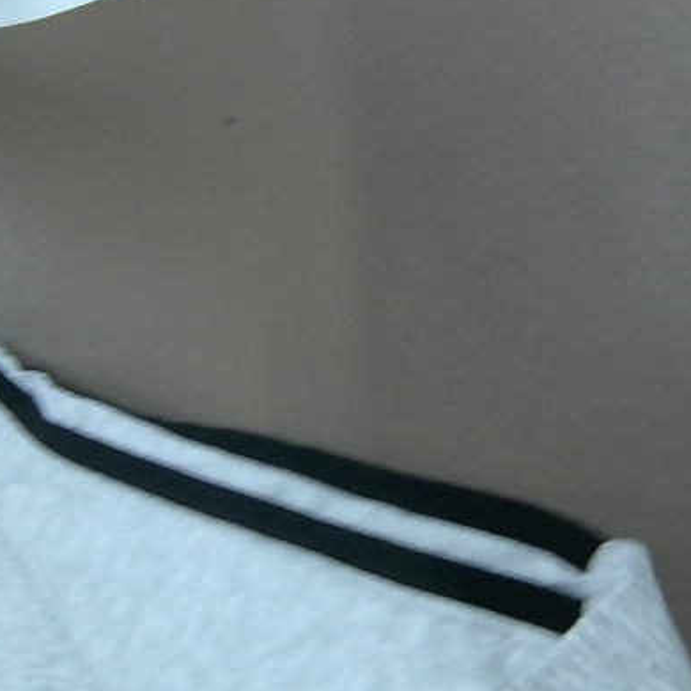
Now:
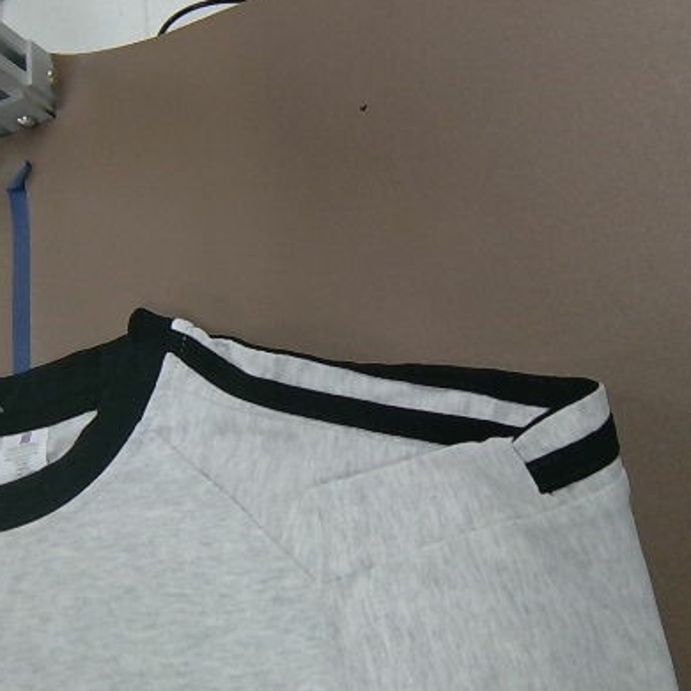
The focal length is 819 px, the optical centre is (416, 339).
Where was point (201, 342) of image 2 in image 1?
[5, 374]
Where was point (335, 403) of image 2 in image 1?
[136, 464]
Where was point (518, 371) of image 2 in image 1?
[346, 449]
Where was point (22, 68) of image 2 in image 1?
out of view
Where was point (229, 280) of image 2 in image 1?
[59, 303]
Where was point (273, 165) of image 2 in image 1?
[126, 176]
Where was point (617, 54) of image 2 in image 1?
[511, 81]
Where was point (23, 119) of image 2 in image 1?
out of view
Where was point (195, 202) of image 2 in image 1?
[40, 210]
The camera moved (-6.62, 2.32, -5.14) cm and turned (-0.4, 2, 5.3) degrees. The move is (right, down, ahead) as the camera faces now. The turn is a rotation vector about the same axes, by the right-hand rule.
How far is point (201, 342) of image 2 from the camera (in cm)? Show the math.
In image 1: (5, 374)
Lens distortion: small
Corrected for the turn = (5, 374) rotated by (0.4, -2, -5.3) degrees = (-26, 409)
Shift in x = -26 - 201 = -227 px
Pixels from centre = -26 - 416 = -442 px
Depth = (focal length * move right - pixels from centre * move ahead) / shift = (819 * (-6.62) - (-442) * (-5.14)) / (-227) = (-5421.78 - 2271.88) / (-227) = -7693.66 / (-227) = 33.9 cm
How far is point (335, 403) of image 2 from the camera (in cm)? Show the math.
In image 1: (136, 464)
Lens distortion: small
Corrected for the turn = (136, 464) rotated by (0.4, -2, -5.3) degrees = (117, 487)
Shift in x = 117 - 335 = -218 px
Pixels from centre = 117 - 416 = -299 px
Depth = (focal length * move right - pixels from centre * move ahead) / shift = (819 * (-6.62) - (-299) * (-5.14)) / (-218) = (-5421.78 - 1536.86) / (-218) = -6958.64 / (-218) = 31.9 cm
